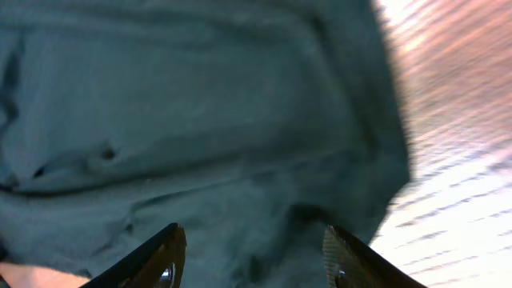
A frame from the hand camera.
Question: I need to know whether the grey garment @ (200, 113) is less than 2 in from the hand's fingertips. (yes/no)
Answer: No

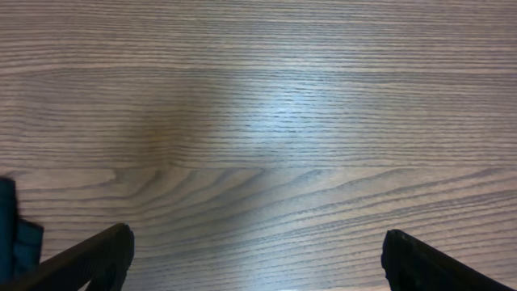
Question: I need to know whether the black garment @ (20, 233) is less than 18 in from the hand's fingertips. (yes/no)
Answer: Yes

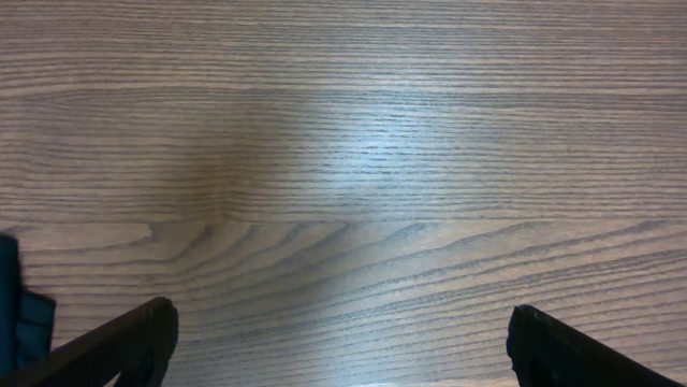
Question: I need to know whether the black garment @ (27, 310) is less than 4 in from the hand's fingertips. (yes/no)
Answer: No

